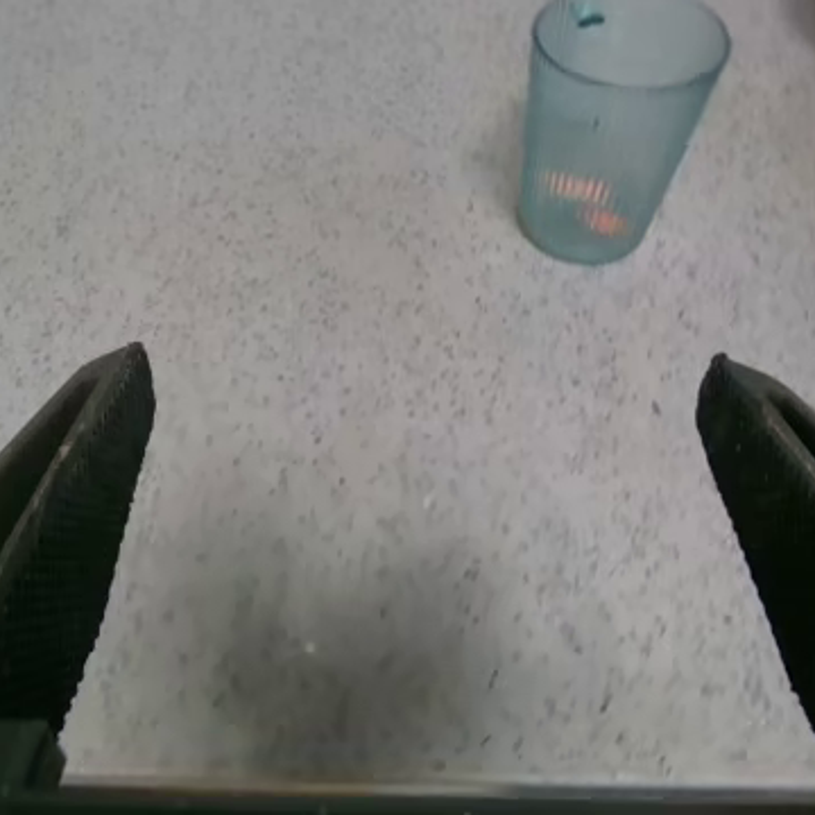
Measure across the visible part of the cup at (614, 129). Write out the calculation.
Physical size ~ 7.3 cm
Edge pixels: (525, 122), (689, 136)
Size in pixels = sqrt((689 - 525)**2 + (136 - 122)**2) = 165 px
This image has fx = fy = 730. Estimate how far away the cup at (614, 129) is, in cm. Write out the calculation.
Distance = focal length * physical size / size in pixels = 730 * 7.3 / 165 = 32.3 cm
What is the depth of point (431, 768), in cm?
26.0
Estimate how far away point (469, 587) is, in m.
0.296
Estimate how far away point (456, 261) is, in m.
0.395
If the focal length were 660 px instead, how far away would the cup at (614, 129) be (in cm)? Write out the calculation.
Distance = focal length * physical size / size in pixels = 660 * 7.3 / 165 = 29.2 cm
